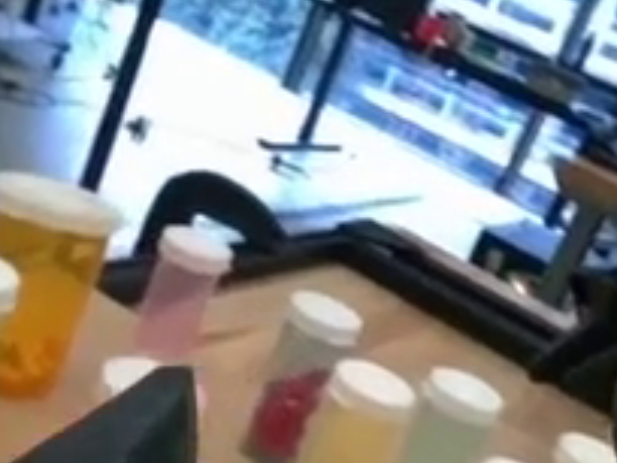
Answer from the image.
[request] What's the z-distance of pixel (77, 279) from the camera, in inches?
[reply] 13 inches
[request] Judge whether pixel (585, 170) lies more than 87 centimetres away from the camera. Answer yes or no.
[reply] Yes
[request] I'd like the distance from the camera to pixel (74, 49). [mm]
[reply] 4101 millimetres
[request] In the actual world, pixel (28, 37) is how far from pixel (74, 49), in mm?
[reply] 231 millimetres
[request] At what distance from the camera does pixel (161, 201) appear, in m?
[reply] 0.70 metres
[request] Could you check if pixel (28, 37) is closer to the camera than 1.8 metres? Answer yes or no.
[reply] No
